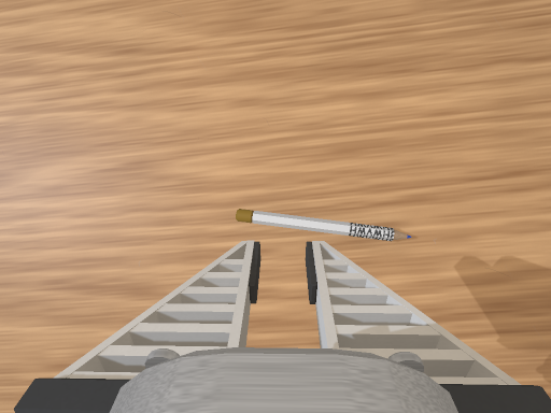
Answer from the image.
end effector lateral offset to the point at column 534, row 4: Right: 15 cm
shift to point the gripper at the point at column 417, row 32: Right: 8 cm, then up: 6 cm
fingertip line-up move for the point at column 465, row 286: Right: 11 cm, then down: 7 cm
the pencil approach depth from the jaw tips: 7 cm
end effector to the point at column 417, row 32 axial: 14 cm
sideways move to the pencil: Right: 2 cm
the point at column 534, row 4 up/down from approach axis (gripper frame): Up: 7 cm
